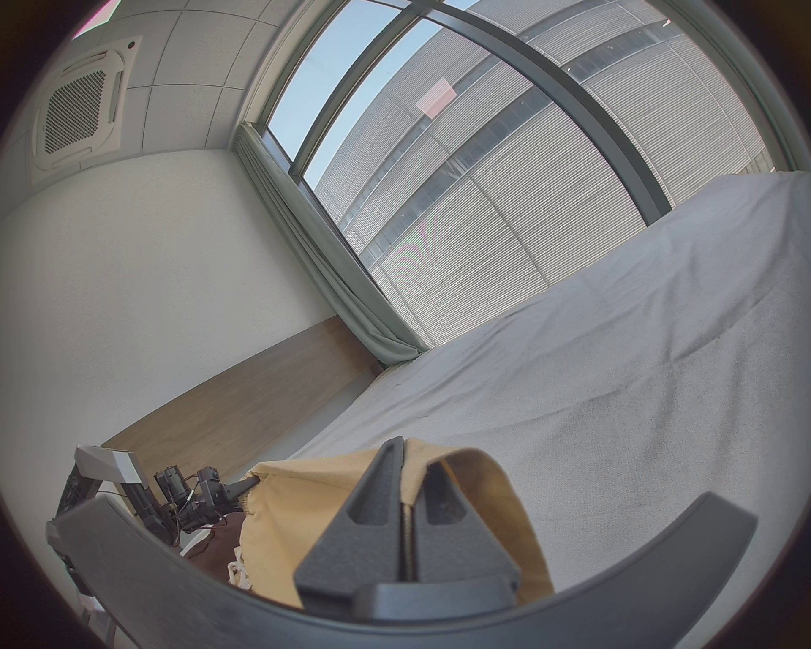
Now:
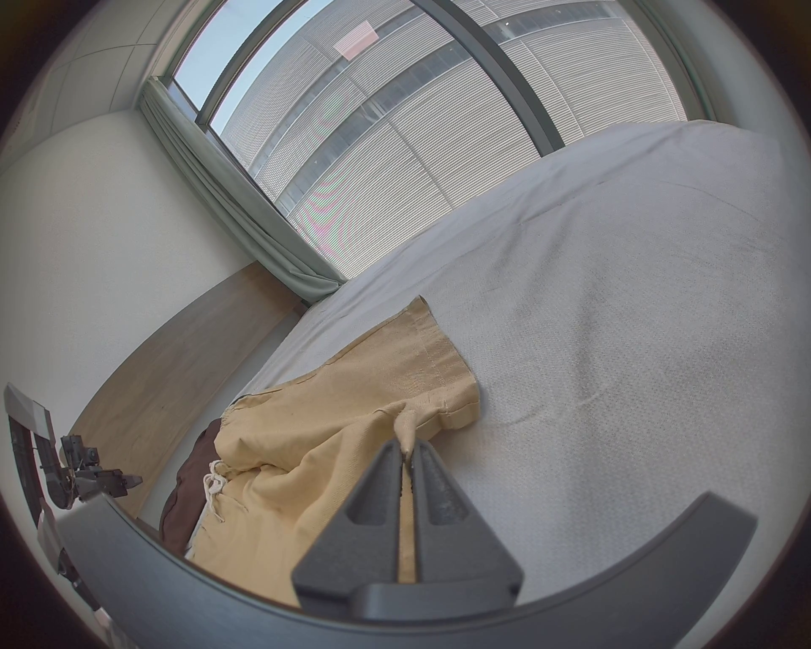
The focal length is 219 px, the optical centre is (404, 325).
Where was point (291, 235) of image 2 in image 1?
[375, 295]
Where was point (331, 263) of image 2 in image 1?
[411, 327]
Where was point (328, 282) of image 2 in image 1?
[407, 347]
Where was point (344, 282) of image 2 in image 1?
[423, 350]
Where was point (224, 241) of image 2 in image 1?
[309, 291]
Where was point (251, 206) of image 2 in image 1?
[338, 262]
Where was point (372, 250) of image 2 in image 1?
[457, 320]
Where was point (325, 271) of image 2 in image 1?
[405, 335]
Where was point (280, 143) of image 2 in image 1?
[369, 202]
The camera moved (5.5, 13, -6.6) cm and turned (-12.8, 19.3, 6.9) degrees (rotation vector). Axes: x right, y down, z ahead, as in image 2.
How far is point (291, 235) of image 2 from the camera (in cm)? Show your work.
Same point in image 1: (375, 295)
Lens distortion: too large to triangulate
Depth by eye ≈ 108.6 cm
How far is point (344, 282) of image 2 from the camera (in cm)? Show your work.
Same point in image 1: (423, 350)
Lens distortion: small
Without the rotation = (423, 350) rotated by (12.8, -19.3, -6.9) degrees = (348, 303)
Parallax in y = 303 - 282 = 21 px
Pixels from centre = 303 - 325 = -22 px
Depth = (focal length * move down - pixels from centre * move ahead) / parallax = (219 * 13 - (-22) * (-6.6)) / 21 = (2847 - 145.2) / 21 = 2701.8 / 21 = 128.7 cm
